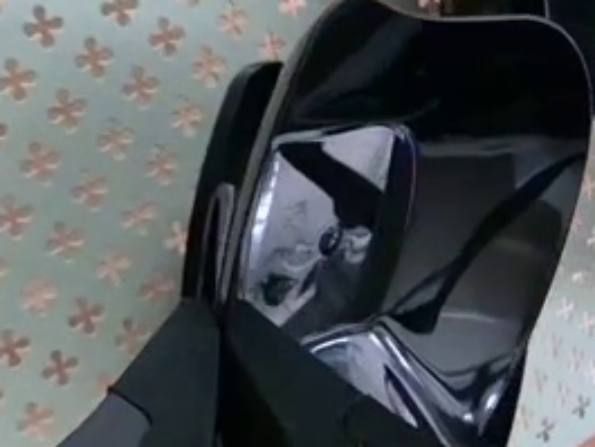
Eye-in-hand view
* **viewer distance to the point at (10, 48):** 4.9 inches.
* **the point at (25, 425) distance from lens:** 5.3 inches.
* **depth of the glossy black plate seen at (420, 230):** 5.6 inches.
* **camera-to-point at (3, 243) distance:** 5.0 inches.
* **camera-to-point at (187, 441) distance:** 2.5 inches.
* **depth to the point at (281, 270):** 4.9 inches.
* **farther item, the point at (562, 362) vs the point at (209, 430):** The point at (562, 362).
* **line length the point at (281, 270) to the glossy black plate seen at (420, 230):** 1.3 inches.
